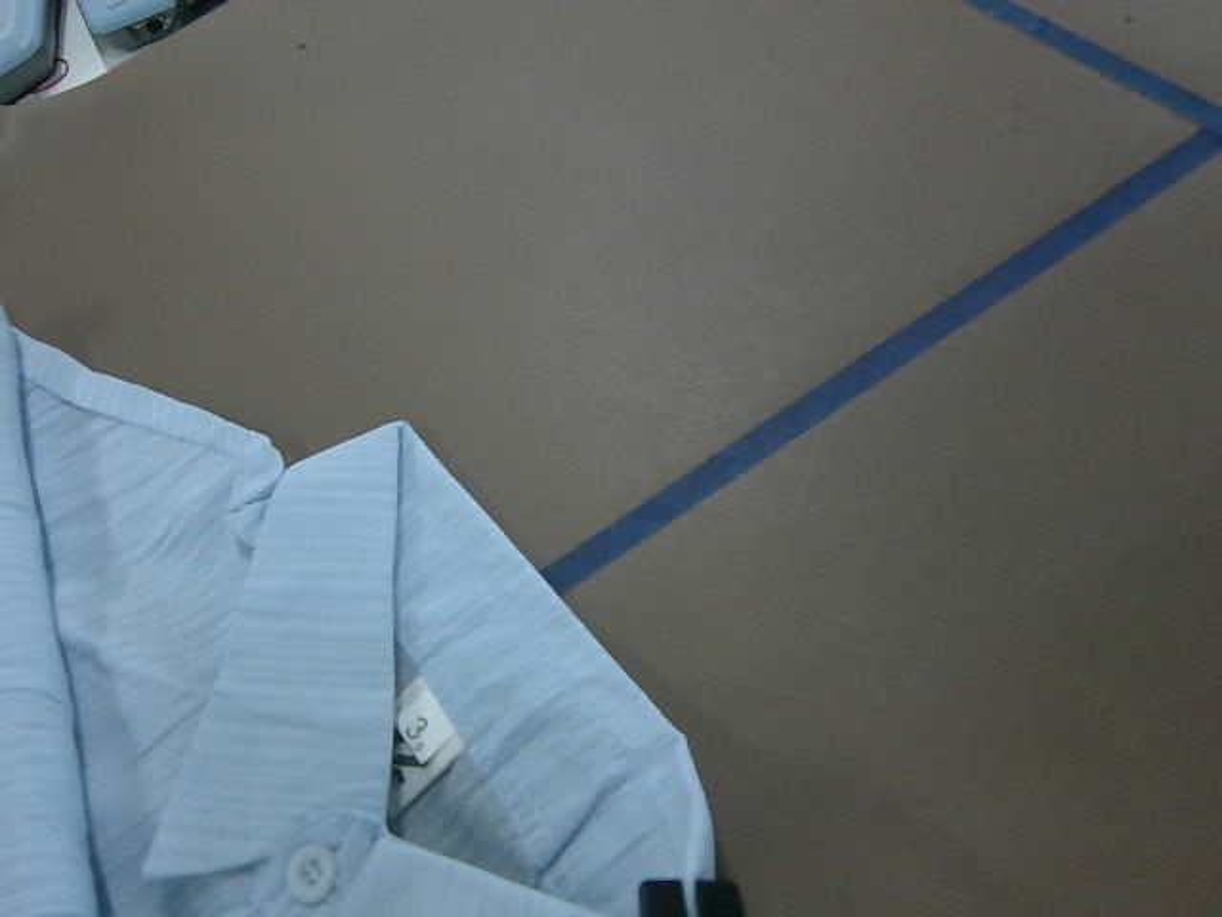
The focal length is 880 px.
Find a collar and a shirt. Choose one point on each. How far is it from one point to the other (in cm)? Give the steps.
Collar: at (291, 746), depth ≈ 21.2 cm
Shirt: at (218, 616), depth ≈ 25.8 cm
Difference in the image plane ≈ 4.4 cm
Depth difference = 25.8 - 21.2 = 4.6 cm
Total distance = √(difference in the image plane² + depth difference²) = √(4.4² + 4.6²) = 6.4 cm
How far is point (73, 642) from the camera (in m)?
0.263
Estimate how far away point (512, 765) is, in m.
0.208
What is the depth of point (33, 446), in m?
0.312
